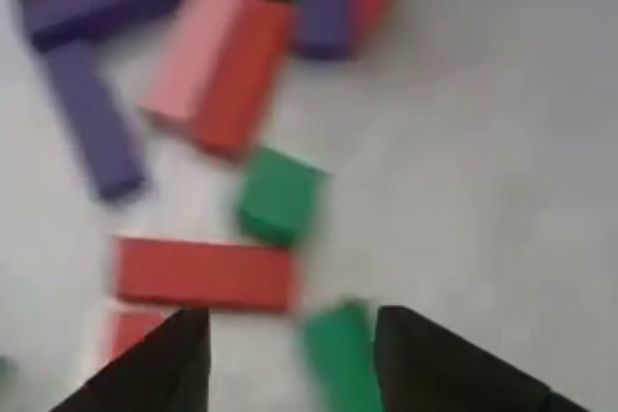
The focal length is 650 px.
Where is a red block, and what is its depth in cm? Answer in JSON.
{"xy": [207, 270], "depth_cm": 26.0}
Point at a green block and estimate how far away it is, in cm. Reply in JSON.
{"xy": [340, 386], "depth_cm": 23.5}
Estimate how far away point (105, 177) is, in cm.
27.6
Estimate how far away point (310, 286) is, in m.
0.273
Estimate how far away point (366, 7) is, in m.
0.284
